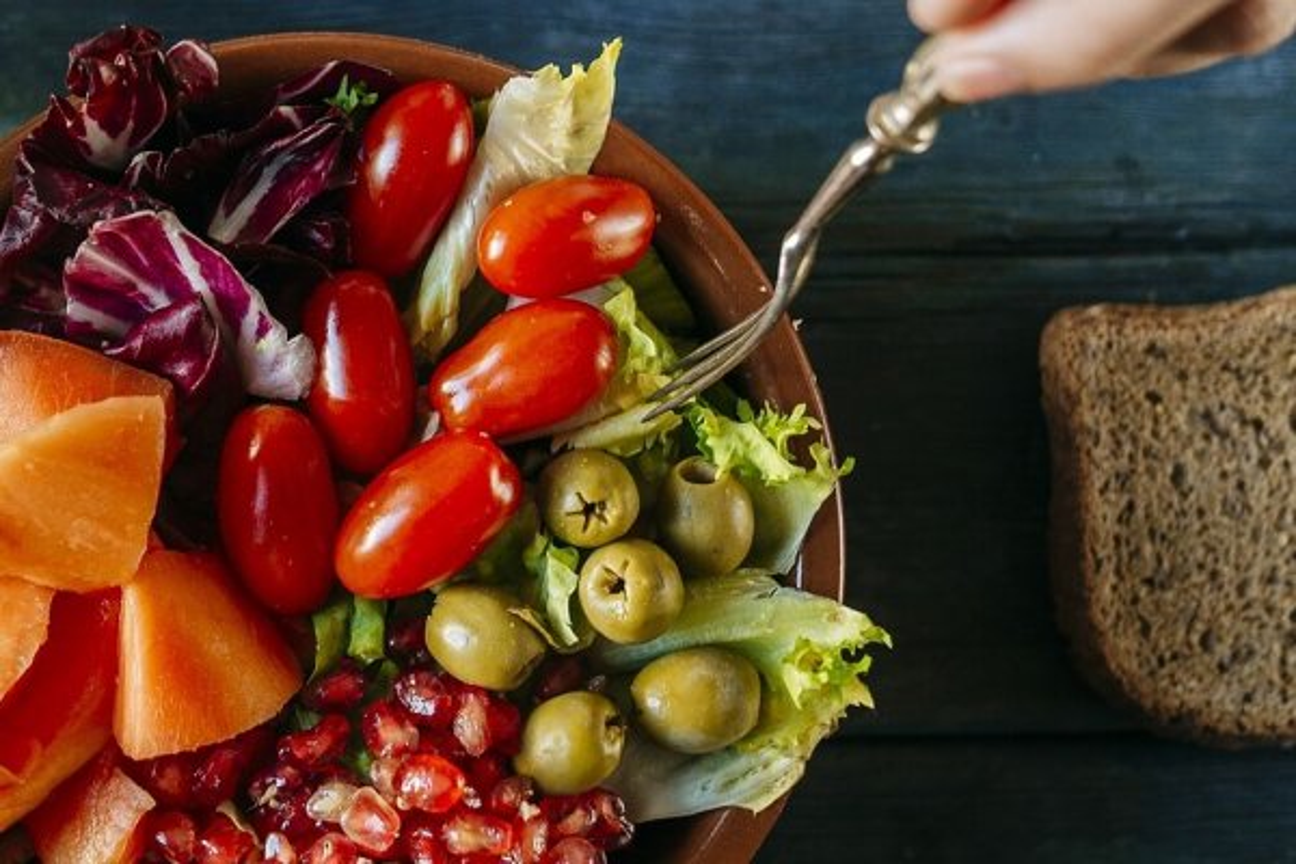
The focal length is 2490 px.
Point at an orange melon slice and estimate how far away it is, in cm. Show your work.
Position in the image: (195, 657)
Edges: (191, 554), (197, 746)
Apparent size = sqrt((197 - 191)**2 + (746 - 554)**2) = 192 px
Actual size ~ 3.9 cm
Distance from the camera = focal length * actual size / apparent size = 2490 * 3.9 / 192 = 50.6 cm
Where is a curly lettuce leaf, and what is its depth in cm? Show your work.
Position in the image: (508, 165)
Edges: (411, 340), (614, 39)
Apparent size = sqrt((614 - 411)**2 + (340 - 39)**2) = 363 px
Actual size ~ 7.7 cm
Distance from the camera = focal length * actual size / apparent size = 2490 * 7.7 / 363 = 52.8 cm
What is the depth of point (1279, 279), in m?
0.62
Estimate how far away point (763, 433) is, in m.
0.52
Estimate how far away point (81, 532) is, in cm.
48.8
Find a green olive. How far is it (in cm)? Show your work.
Position in the image: (698, 698)
Edges: (636, 703), (759, 694)
Apparent size = sqrt((759 - 636)**2 + (703 - 694)**2) = 123 px
Actual size ~ 2.6 cm
Distance from the camera = focal length * actual size / apparent size = 2490 * 2.6 / 123 = 52.6 cm
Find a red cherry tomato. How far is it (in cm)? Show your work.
Position in the image: (277, 508)
Edges: (264, 407), (292, 614)
Apparent size = sqrt((292 - 264)**2 + (614 - 407)**2) = 209 px
Actual size ~ 4.3 cm
Distance from the camera = focal length * actual size / apparent size = 2490 * 4.3 / 209 = 51.2 cm
